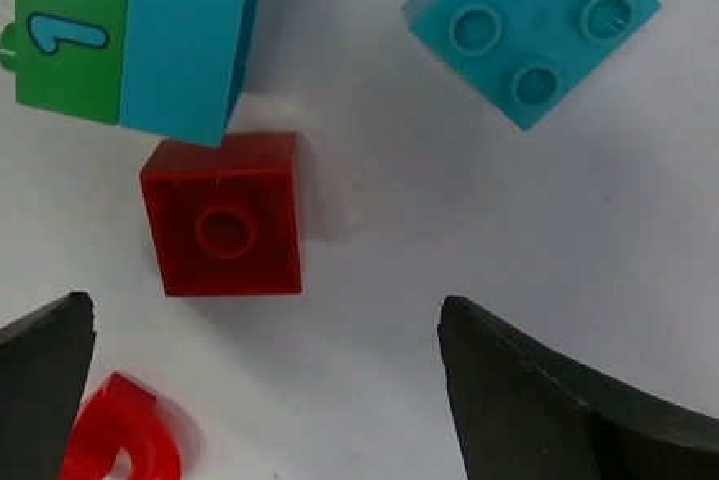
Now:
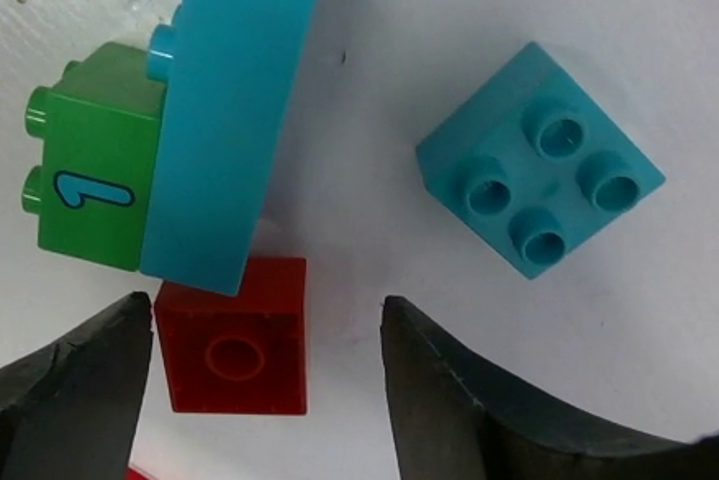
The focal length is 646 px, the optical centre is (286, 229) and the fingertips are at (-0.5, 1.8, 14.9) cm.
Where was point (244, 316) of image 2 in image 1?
[231, 182]
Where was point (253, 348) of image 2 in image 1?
[243, 220]
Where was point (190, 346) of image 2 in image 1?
[179, 220]
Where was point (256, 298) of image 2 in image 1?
[239, 154]
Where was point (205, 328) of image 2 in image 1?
[193, 197]
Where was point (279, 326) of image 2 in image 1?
[268, 193]
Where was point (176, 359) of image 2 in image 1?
[165, 237]
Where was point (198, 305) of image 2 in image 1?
[184, 170]
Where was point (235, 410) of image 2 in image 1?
[227, 288]
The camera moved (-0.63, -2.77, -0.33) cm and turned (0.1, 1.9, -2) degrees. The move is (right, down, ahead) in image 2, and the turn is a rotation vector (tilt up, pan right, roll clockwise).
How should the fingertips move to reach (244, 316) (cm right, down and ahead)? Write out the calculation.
Same point in image 1: (231, 182)
Lens distortion: small
Corrected for the turn = (231, 182) rotated by (-0.1, -1.9, 2) degrees = (211, 181)
Shift in y = 181 - 316 = -135 px
Pixels from centre = 181 - 229 = -48 px
Depth = (focal length * move down - pixels from centre * move ahead) / shift = (646 * (-2.77) - (-48) * (-0.33)) / (-135) = (-1789.42 - 15.84) / (-135) = -1805.26 / (-135) = 13.4 cm
Right of the camera = (x - centre x) * depth / focal length = (244 - 286) * 13.4 / 646 = -0.9 cm
Down from the camera = (y - centre y) * depth / focal length = (316 - 229) * 13.4 / 646 = 1.8 cm
Offset = (right, down, depth) - fingertips = (-0.9, 1.8, 13.4) - (-0.5, 1.8, 14.9) = (-0.4, 0.0, -1.5) cm
Is that point where the fingertips would close? maybe
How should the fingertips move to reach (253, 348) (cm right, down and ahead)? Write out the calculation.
Same point in image 1: (243, 220)
Lens distortion: small
Corrected for the turn = (243, 220) rotated by (-0.1, -1.9, 2) degrees = (222, 219)
Shift in y = 219 - 348 = -129 px
Pixels from centre = 219 - 229 = -10 px
Depth = (focal length * move down - pixels from centre * move ahead) / shift = (646 * (-2.77) - (-10) * (-0.33)) / (-129) = (-1789.42 - 3.3) / (-129) = -1792.72 / (-129) = 13.9 cm
Right of the camera = (x - centre x) * depth / focal length = (253 - 286) * 13.9 / 646 = -0.7 cm
Down from the camera = (y - centre y) * depth / focal length = (348 - 229) * 13.9 / 646 = 2.6 cm
Offset = (right, down, depth) - fingertips = (-0.7, 2.6, 13.9) - (-0.5, 1.8, 14.9) = (-0.2, 0.8, -1.0) cm
Is that point where the fingertips would close? yes
